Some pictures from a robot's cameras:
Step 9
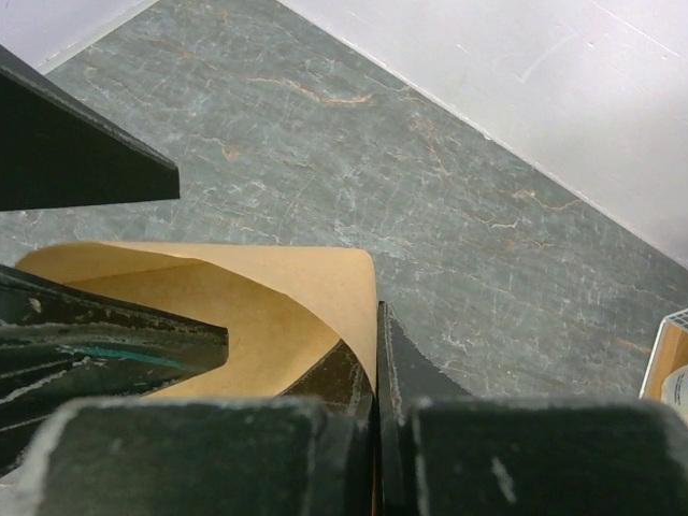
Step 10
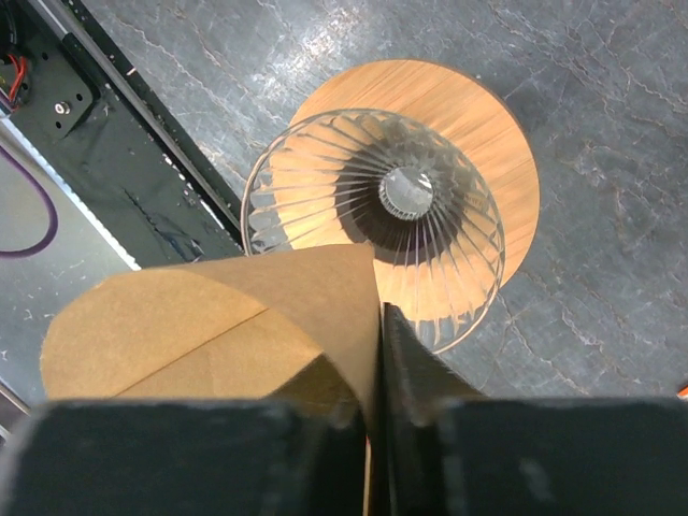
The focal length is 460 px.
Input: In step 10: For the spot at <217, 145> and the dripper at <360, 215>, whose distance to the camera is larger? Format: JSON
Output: {"value": "spot at <217, 145>"}
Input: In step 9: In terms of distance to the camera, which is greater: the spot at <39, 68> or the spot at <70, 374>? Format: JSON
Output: {"value": "spot at <39, 68>"}
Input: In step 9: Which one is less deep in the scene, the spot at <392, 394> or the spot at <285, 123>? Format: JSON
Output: {"value": "spot at <392, 394>"}
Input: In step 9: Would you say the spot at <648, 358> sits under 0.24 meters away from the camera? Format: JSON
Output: {"value": false}
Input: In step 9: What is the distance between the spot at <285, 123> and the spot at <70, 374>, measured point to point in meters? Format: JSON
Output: {"value_m": 0.586}
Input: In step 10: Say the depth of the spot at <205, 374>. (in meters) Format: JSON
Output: {"value_m": 0.150}
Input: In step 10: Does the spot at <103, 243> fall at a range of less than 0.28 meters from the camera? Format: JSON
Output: {"value": false}
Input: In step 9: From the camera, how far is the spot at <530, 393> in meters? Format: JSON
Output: {"value_m": 0.534}
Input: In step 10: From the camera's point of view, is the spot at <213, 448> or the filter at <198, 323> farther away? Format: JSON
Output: {"value": "filter at <198, 323>"}
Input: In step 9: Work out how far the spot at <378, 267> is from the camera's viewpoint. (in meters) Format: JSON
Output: {"value_m": 0.576}
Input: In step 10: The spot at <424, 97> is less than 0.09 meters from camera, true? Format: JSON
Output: {"value": false}
